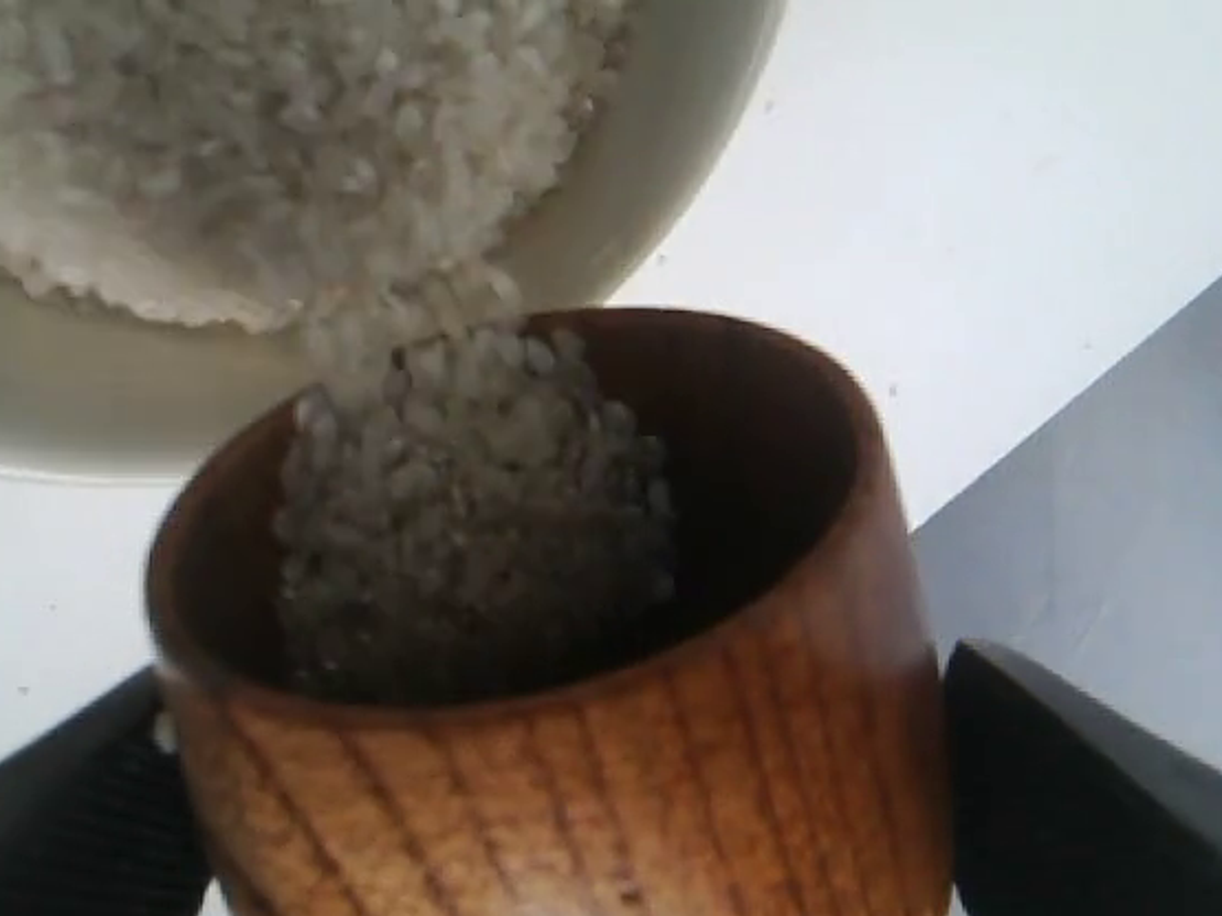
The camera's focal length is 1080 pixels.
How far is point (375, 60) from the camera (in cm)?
13.3
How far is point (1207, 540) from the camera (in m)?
0.533
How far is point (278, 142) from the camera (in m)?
0.136
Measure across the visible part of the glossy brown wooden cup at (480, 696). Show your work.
Actual size ≈ 6.6 cm
Edge pixels: (170, 714), (937, 672)
Apparent size = sqrt((937 - 170)^2 + (714 - 672)^2) = 768 px
